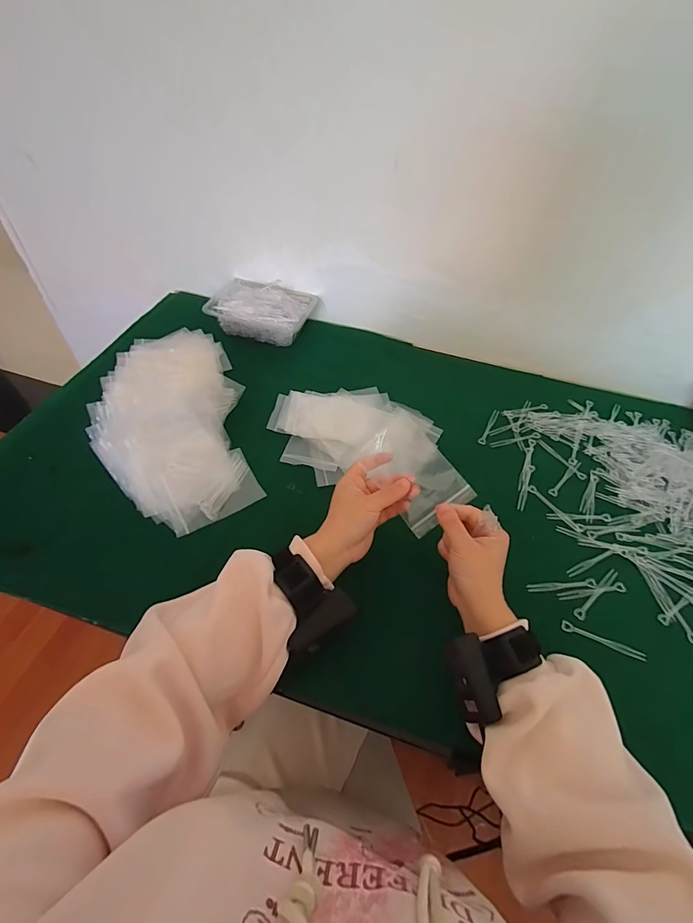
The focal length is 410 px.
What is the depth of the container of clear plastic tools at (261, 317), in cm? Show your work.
Opposite edges: (209, 299), (306, 322)
Real size ≈ 18.5 cm
Size in the image = sqrt((306 - 209)^2 + (322 - 299)^2) = 100 px
Depth = focal length * real size / size in the image = 410 * 18.5 / 100 = 75.8 cm
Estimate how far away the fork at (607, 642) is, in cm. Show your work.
Opposite edges: (561, 624), (646, 658)
Real size ≈ 10.0 cm
Size in the image = sqrt((646 - 561)^2 + (658 - 624)^2) = 92 px
Depth = focal length * real size / size in the image = 410 * 10.0 / 92 = 44.6 cm
